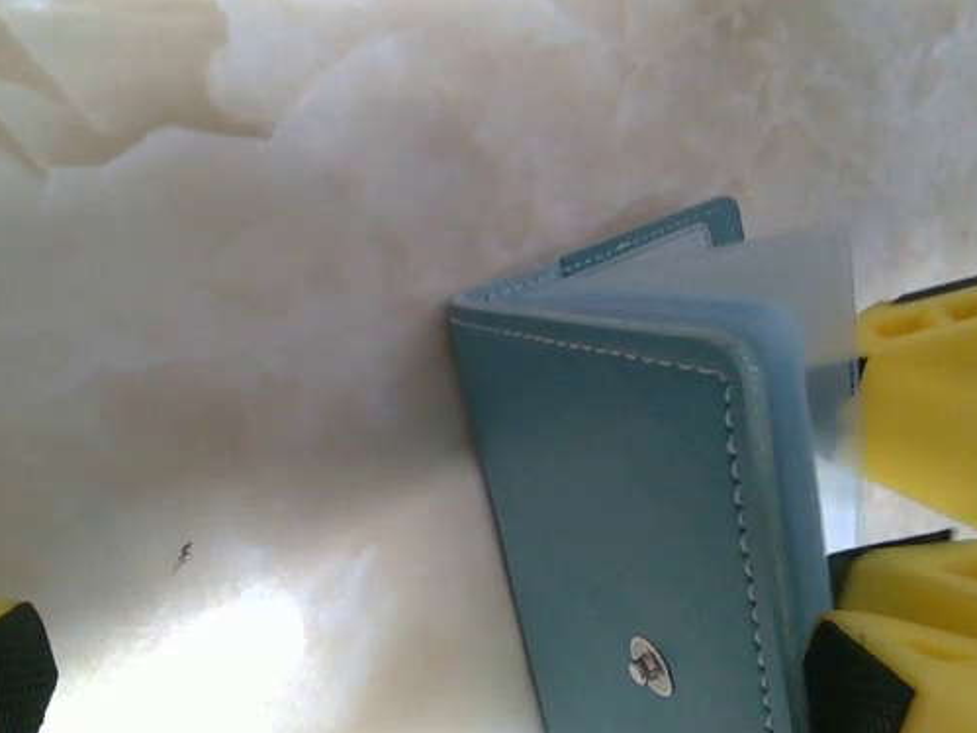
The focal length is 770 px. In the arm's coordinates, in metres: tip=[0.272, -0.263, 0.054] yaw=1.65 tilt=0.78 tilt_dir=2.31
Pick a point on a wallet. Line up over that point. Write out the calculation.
Wallet: at (652, 381)
Spot straight below the gripper: (269, 570)
Gap right in the image ≈ 0.023 m
Gap up in the image ≈ 0.032 m
Image right, in the arm's axes = (cos(yaw), sin(yaw)) = (cos(1.65), sin(1.65)) = (-0.079, 0.997)
Image up, in the arm's axes = (-sin(yaw), cos(yaw)) = (-0.997, -0.079)
Move = gap right × image right + gap up × image up = 0.023 × (-0.079, 0.997) + 0.032 × (-0.997, -0.079) = (-0.034, 0.020) m
New position = tip + move = (0.272, -0.263) + (-0.034, 0.020) = (0.238, -0.243) m
Length of the move = √((-0.034)² + 0.020²) = 0.039 m
Lined up before the move (within 0.02 m)? 0.039 ≥ 0.02, so no
